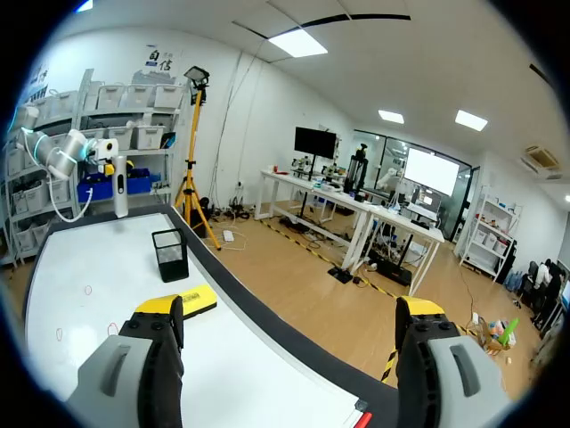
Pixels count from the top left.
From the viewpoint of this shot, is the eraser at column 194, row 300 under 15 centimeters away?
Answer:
No
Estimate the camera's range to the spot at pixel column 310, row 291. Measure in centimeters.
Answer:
Seen from the camera, the spot at pixel column 310, row 291 lies at a depth of 157.0 centimeters.
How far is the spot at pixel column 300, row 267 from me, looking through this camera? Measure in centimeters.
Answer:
The camera sees the spot at pixel column 300, row 267 at a depth of 188.4 centimeters.
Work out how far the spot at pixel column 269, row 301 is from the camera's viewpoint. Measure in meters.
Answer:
In camera coordinates, the spot at pixel column 269, row 301 has a depth of 1.366 meters.
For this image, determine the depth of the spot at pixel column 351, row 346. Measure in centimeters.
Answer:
The estimated depth of the spot at pixel column 351, row 346 from the camera is 103.9 centimeters.
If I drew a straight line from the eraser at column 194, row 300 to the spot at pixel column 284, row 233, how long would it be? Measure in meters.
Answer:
The 3D distance between the eraser at column 194, row 300 and the spot at pixel column 284, row 233 comes to 2.283 meters.
